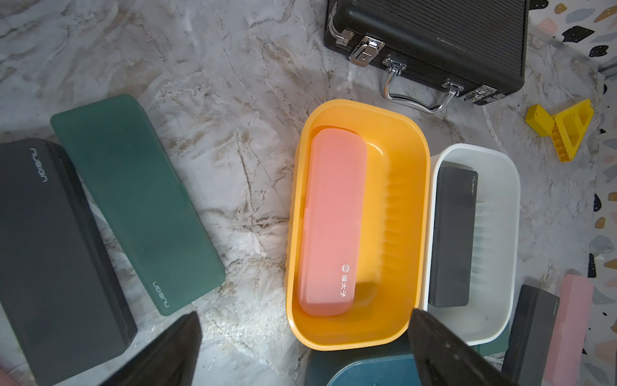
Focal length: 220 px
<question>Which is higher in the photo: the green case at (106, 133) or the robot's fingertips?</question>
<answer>the green case at (106, 133)</answer>
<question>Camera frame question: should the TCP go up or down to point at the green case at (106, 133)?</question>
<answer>up</answer>
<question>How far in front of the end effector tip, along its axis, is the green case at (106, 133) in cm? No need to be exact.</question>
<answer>14cm</answer>
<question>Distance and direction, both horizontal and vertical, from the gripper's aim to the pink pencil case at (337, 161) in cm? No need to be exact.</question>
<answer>right: 4cm, then up: 1cm</answer>
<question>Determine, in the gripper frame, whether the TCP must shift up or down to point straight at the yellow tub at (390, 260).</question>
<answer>down</answer>
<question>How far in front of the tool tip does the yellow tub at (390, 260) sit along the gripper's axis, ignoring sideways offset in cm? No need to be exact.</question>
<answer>17cm</answer>
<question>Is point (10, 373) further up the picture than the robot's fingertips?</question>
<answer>no</answer>
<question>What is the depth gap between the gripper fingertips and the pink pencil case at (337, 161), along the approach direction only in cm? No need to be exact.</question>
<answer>20cm</answer>
